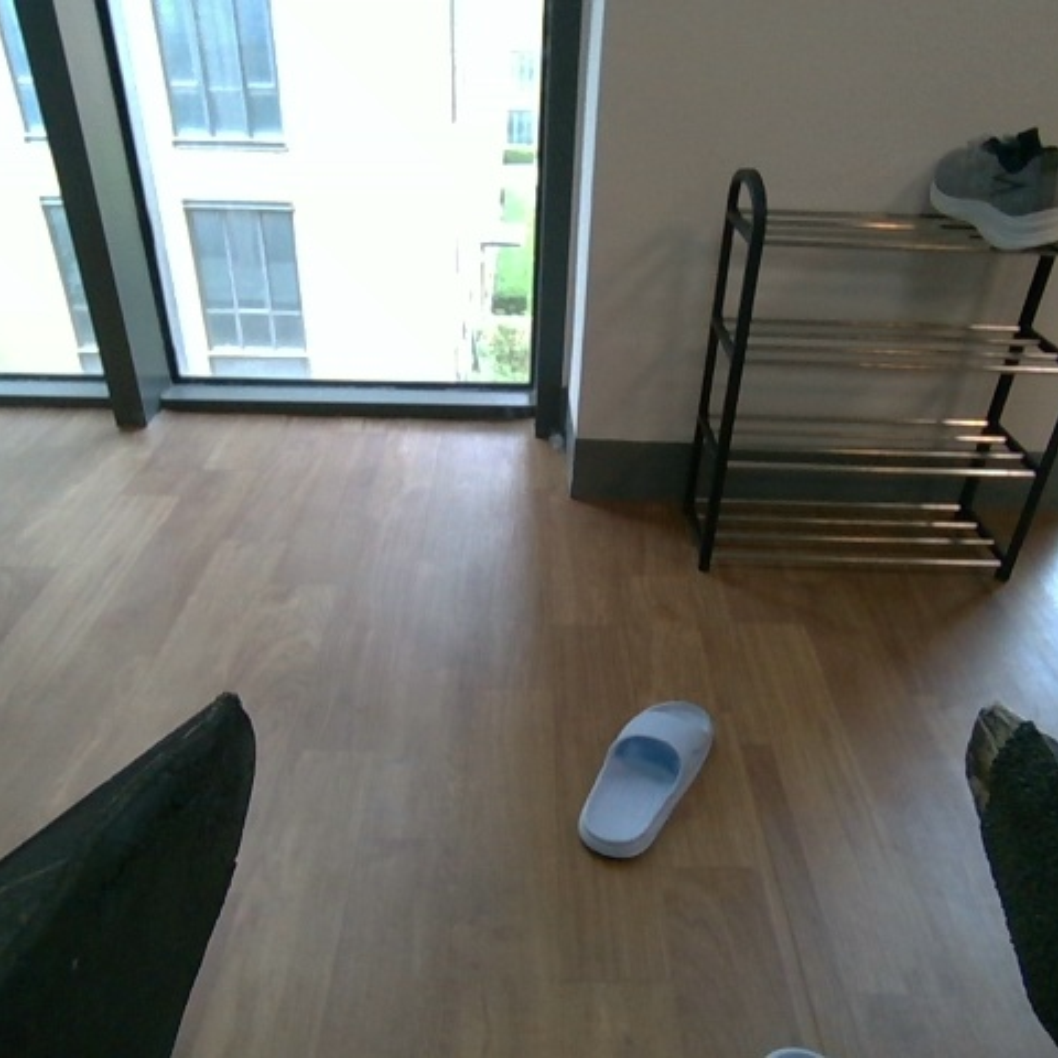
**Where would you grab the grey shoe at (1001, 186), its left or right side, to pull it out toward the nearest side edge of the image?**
Right.

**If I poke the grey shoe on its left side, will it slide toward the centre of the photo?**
No.

